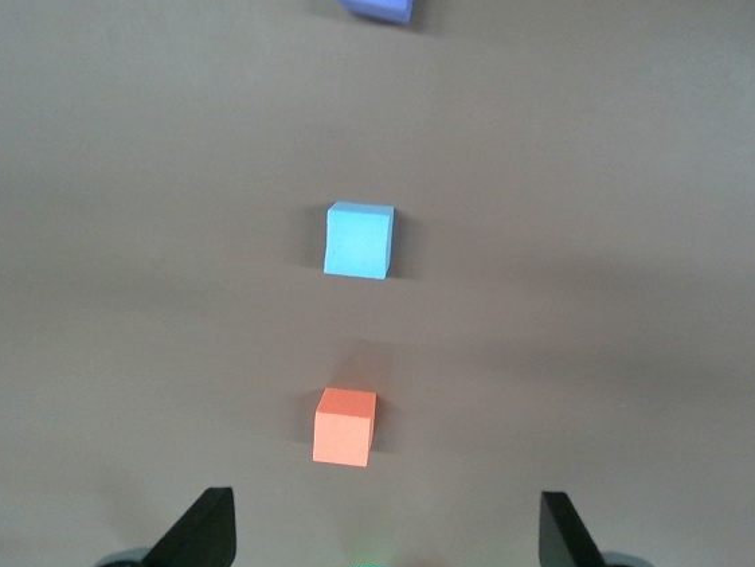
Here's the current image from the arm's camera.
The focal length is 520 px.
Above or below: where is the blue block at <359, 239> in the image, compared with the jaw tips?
The blue block at <359, 239> appears above the jaw tips in the image.
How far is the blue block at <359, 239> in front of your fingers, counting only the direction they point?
Still 13.5in.
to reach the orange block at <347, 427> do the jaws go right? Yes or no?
No
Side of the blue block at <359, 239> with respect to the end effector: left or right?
Left, that's it.
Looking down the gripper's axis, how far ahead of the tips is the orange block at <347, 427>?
15.6in or so.
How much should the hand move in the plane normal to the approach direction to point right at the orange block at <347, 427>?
The gripper should go 2.8in left and 4.4in down.
